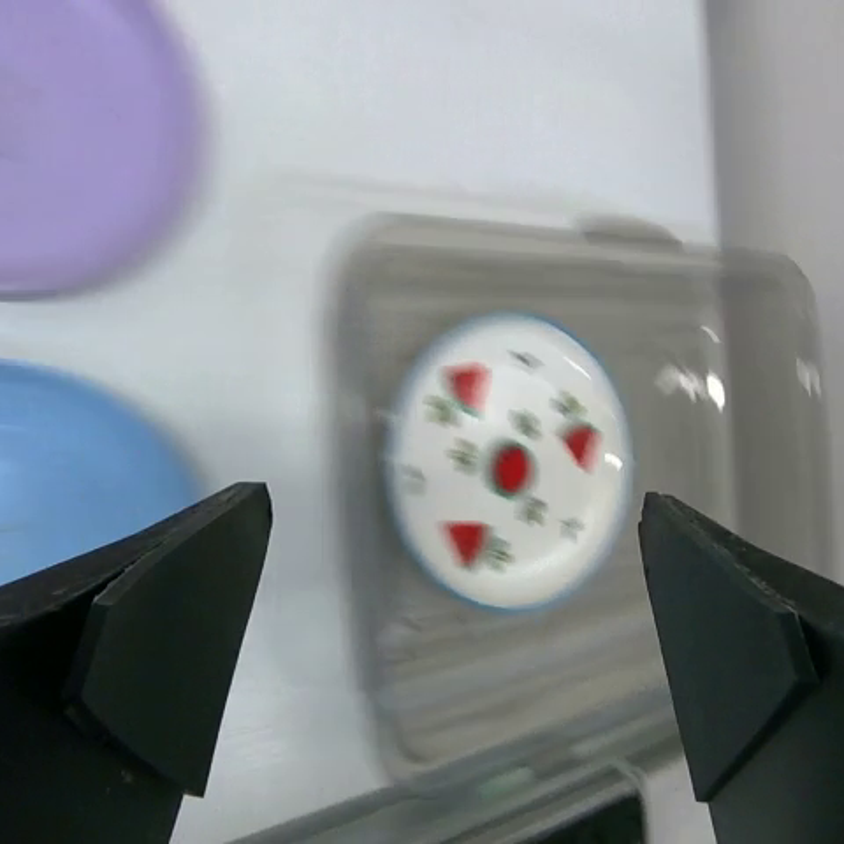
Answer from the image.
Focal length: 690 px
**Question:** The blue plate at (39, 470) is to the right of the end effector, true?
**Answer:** no

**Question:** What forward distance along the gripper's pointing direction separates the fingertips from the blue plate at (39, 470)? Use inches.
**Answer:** approx. 5 inches

